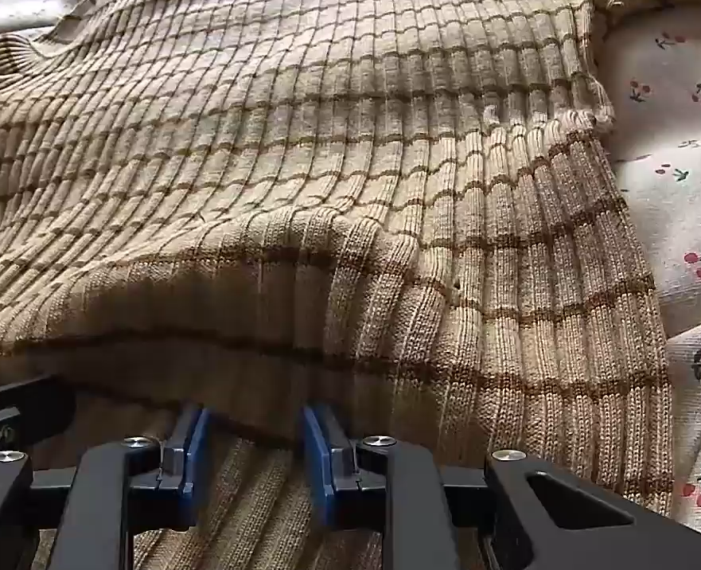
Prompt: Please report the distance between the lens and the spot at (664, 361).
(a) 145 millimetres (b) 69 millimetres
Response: a

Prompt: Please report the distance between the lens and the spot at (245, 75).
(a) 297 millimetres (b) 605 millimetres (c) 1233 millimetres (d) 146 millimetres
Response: a

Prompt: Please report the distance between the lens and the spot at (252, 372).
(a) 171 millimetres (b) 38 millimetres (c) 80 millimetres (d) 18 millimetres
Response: a

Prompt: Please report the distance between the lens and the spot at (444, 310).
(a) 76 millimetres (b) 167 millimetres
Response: b

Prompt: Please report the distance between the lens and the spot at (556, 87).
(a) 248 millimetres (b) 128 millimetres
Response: a

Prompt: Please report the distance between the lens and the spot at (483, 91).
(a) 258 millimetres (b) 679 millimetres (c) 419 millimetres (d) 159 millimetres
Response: a

